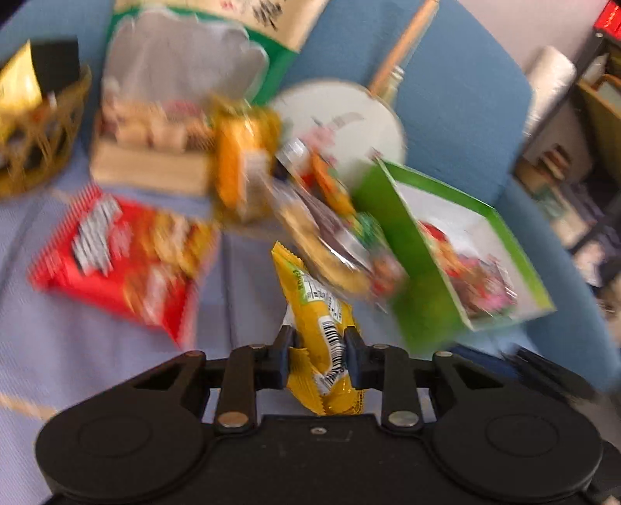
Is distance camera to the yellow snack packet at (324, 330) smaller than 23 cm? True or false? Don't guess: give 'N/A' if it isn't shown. true
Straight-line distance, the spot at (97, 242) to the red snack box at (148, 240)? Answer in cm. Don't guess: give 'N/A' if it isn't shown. N/A
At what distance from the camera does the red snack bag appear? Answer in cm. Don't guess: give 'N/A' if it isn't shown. Roughly 13.7 cm.
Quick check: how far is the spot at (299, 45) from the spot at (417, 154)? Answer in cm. Just about 21.8 cm.
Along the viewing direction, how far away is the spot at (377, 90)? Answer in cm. 26.3 cm or so.
